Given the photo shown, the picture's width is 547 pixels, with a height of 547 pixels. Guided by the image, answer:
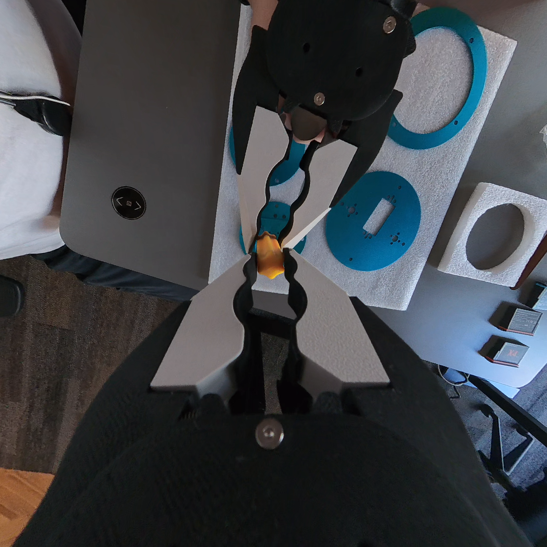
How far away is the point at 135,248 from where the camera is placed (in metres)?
0.27

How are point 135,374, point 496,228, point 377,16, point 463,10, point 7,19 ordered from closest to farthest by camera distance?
1. point 135,374
2. point 377,16
3. point 7,19
4. point 463,10
5. point 496,228

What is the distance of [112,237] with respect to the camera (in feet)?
0.86

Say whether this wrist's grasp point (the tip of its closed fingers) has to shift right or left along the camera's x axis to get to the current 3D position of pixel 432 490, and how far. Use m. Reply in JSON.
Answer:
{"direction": "right", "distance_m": 0.031}

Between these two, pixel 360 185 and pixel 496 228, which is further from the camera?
pixel 496 228

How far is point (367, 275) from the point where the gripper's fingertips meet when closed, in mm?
200

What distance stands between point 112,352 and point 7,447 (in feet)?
2.80

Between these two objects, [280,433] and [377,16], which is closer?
[280,433]

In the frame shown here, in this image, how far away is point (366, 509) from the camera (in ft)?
0.13

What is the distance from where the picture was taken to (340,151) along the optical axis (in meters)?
0.14

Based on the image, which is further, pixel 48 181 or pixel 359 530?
pixel 48 181

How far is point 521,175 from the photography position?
285mm

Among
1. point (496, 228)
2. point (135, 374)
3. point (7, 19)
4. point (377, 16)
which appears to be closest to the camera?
point (135, 374)

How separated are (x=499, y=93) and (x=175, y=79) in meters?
0.34

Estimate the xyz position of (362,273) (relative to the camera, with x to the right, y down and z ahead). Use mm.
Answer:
(118, 0, 305)

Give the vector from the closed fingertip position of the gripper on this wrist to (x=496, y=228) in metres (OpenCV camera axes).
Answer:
(0.299, -0.047, 0.153)

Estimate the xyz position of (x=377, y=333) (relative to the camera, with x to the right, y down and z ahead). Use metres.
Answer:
(0.036, 0.021, 0.079)

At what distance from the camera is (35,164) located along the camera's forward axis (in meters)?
0.21

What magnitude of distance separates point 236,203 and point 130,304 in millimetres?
998

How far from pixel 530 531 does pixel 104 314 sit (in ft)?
7.24

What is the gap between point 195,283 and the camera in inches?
11.39

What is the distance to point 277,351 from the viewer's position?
3.866ft

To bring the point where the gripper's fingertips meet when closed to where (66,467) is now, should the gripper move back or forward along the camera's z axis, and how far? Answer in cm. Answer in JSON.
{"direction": "back", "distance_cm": 10.5}

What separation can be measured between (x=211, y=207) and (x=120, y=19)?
0.17 meters

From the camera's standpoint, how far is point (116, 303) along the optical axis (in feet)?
3.35

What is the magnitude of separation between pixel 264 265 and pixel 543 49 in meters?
0.39

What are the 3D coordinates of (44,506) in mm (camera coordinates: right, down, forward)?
(-44, 44, 44)
